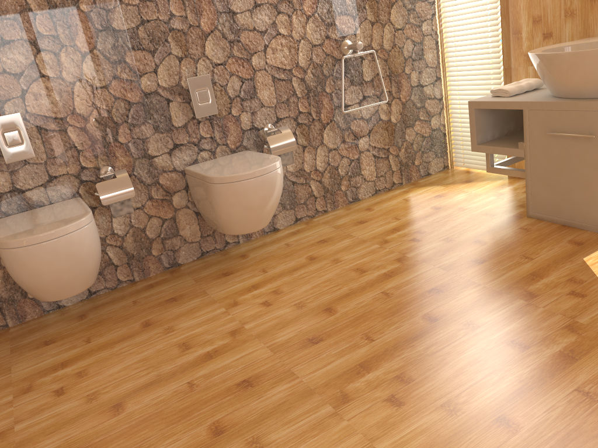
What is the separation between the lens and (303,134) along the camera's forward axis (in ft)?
9.68

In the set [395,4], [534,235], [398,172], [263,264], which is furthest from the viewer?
[398,172]

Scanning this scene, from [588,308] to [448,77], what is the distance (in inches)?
81.6

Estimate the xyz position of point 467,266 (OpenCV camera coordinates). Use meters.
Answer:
(0.71, 0.18, 2.18)

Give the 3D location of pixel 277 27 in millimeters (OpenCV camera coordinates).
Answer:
(-113, -1044, 2742)

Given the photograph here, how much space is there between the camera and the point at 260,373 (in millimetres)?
1723

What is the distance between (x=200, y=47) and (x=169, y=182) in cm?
69

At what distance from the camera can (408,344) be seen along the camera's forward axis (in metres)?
1.73

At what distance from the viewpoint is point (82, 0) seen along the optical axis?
227 cm

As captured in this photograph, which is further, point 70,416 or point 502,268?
point 502,268

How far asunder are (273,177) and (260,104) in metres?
0.62

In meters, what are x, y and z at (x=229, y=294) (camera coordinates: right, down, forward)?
(-0.31, 0.32, 2.33)

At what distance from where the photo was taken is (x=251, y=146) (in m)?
2.81

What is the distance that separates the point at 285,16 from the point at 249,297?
4.97 ft

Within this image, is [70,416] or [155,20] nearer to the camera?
[70,416]

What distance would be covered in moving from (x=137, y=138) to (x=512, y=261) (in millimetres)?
1796

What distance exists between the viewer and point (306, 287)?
2.27 meters

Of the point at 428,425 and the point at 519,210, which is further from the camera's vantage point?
the point at 519,210

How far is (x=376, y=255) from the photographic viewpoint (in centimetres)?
245

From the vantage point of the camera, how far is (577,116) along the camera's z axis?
217cm

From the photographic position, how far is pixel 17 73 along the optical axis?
2.21 metres

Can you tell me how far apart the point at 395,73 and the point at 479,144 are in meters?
0.78

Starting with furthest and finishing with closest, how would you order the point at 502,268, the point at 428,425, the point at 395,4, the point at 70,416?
1. the point at 395,4
2. the point at 502,268
3. the point at 70,416
4. the point at 428,425
